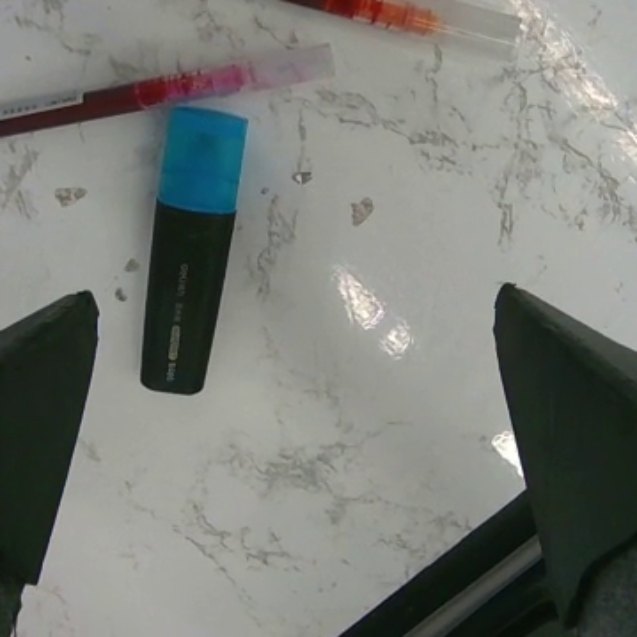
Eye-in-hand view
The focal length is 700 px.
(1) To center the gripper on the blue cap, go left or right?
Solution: From what I can see, left.
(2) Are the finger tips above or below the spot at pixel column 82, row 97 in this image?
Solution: The finger tips appear below the spot at pixel column 82, row 97 in the image.
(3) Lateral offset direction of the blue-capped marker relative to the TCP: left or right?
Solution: Hmm, left.
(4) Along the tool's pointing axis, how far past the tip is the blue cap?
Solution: Around 3.2 inches to go.
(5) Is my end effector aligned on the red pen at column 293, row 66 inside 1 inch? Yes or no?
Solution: yes
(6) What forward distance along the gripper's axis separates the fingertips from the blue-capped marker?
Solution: 2.7 inches.
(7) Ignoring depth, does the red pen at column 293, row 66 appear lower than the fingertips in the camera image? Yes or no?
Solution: No.
